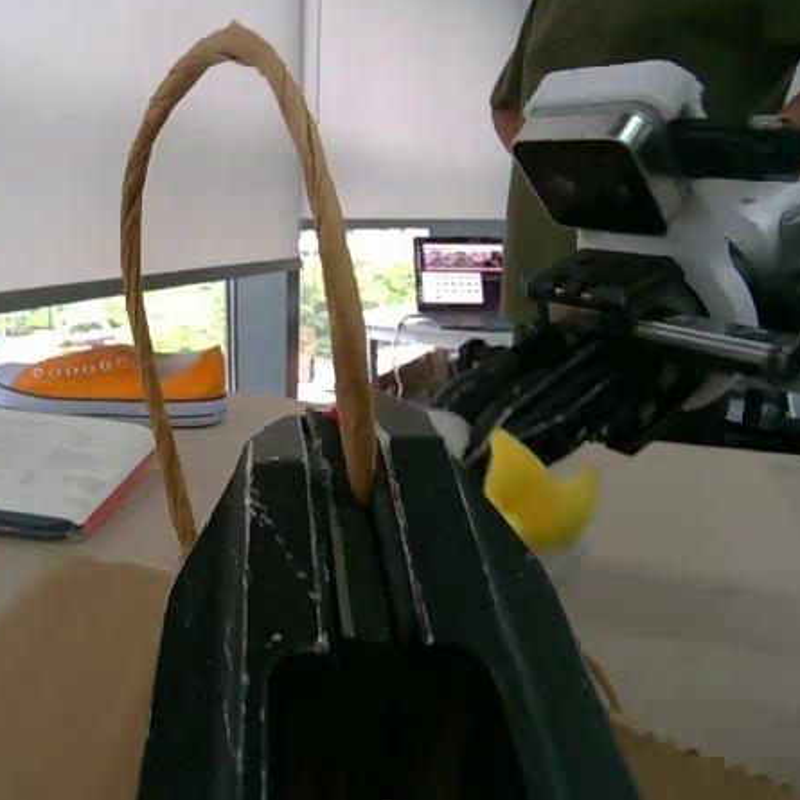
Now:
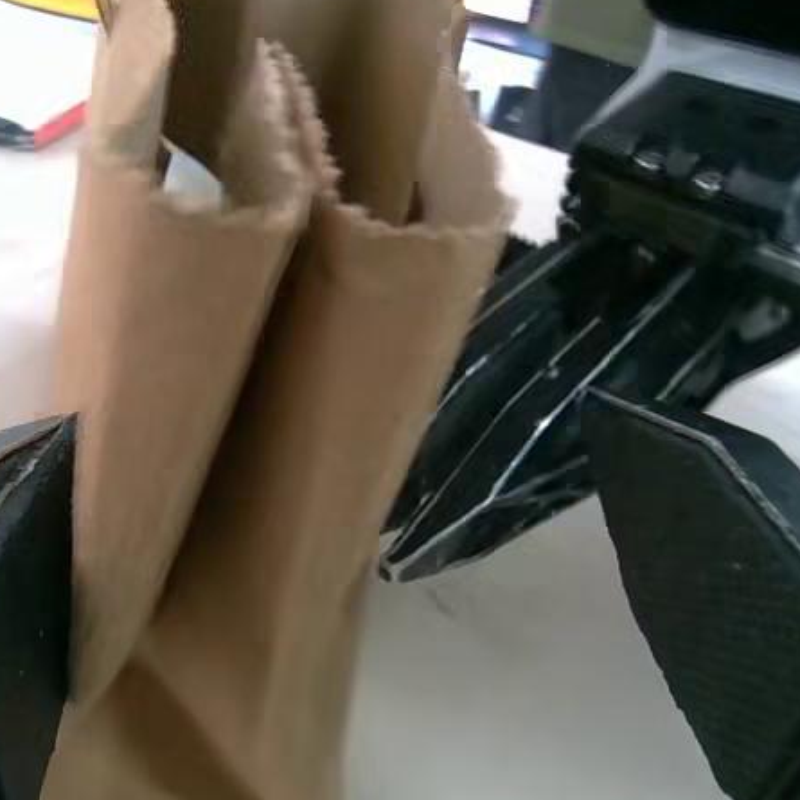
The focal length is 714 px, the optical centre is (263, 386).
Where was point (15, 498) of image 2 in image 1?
on the gripper
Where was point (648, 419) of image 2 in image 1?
on the gripper
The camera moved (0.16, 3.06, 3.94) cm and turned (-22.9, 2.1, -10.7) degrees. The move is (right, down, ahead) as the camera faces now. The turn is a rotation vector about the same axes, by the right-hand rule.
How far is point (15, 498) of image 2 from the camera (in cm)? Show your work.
In image 1: it moves with the camera, so can't triangulate
Depth by eye: about 6.8 cm
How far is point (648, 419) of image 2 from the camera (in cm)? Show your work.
In image 1: it moves with the camera, so can't triangulate
Depth by eye: about 8.2 cm
